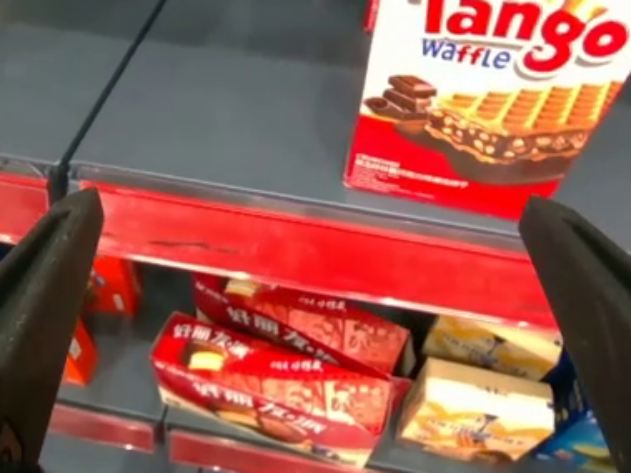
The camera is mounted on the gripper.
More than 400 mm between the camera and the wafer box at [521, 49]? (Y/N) N
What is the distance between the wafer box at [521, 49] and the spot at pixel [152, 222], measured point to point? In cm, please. Looks like 19.6 cm.
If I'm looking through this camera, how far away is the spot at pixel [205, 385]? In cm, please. It's about 56.8 cm away.
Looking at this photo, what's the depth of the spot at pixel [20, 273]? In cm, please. Depth: 9.0 cm.
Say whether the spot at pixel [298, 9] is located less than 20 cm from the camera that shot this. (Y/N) N
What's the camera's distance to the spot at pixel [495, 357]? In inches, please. Somewhere near 23.9 in.
